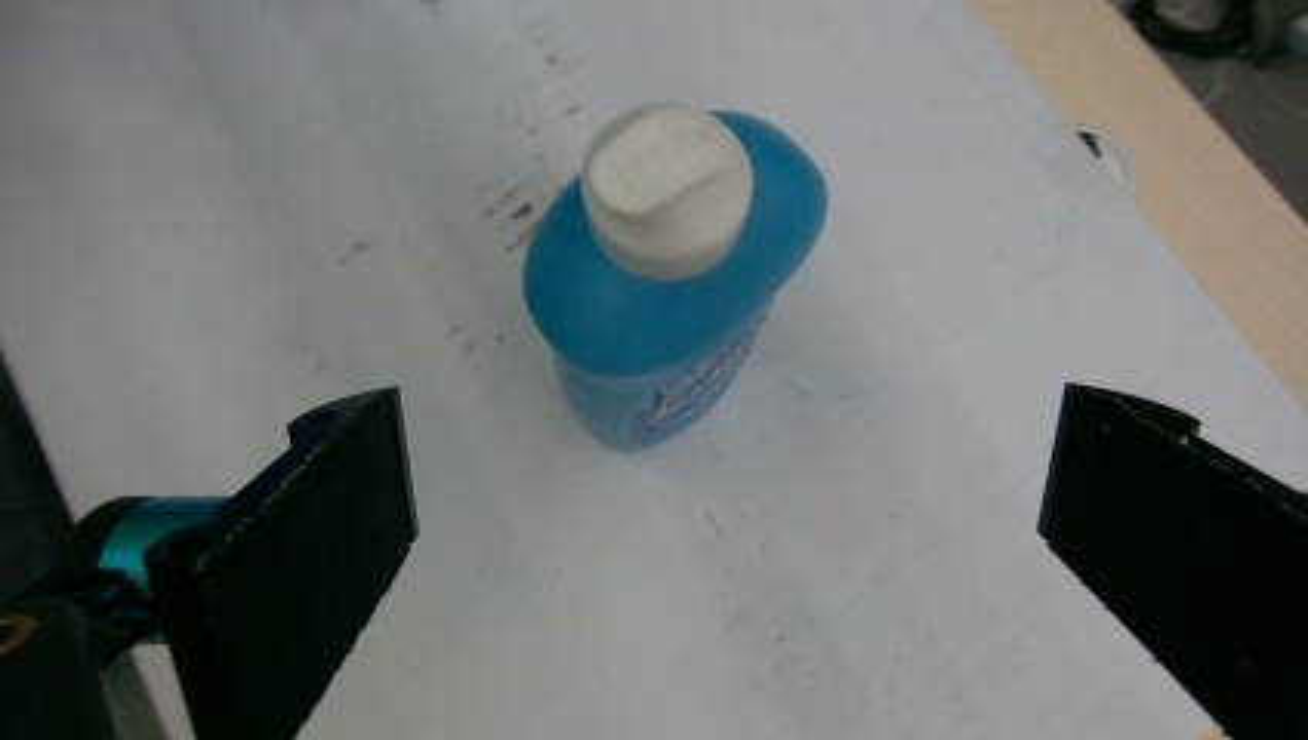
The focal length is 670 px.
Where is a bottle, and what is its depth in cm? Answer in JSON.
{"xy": [680, 229], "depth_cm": 12.2}
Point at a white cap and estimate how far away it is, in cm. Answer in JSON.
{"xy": [670, 174], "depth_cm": 11.7}
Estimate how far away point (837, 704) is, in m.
0.282
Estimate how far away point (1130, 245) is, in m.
0.330
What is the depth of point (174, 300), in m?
0.316
